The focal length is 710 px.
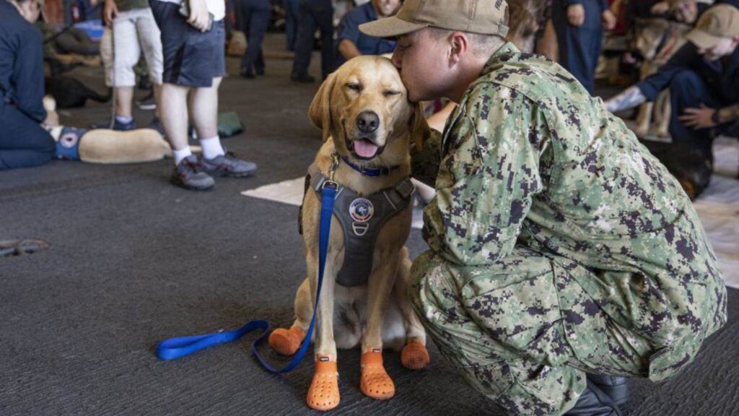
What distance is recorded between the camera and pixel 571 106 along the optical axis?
1.54m

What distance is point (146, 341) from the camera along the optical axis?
218cm

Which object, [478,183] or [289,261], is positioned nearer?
[478,183]

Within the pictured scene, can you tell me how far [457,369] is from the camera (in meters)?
1.76

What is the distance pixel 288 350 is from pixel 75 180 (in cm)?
246

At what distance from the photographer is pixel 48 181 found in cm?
400

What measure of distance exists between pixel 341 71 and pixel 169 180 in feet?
7.92

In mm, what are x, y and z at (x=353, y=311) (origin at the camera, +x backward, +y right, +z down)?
(-2125, -46, 310)

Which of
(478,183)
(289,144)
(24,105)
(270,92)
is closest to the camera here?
(478,183)

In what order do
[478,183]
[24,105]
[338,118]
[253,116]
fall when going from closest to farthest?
[478,183] → [338,118] → [24,105] → [253,116]

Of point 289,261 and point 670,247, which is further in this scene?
point 289,261

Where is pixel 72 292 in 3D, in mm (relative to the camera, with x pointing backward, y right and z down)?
(-2506, -1049, 297)

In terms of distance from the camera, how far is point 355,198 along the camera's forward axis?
1905mm

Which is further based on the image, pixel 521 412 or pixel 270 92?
pixel 270 92

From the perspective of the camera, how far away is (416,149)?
203 centimetres

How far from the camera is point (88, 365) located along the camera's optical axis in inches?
78.9

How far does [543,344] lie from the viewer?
63.1 inches

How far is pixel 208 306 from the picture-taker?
2.44 m

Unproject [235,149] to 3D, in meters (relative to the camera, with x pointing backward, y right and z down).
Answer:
(-4.98, -0.94, -0.41)

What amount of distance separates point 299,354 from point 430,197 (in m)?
1.61

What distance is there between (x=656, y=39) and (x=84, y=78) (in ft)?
21.0

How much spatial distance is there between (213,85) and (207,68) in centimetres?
16

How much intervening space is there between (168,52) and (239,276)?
1.47 meters
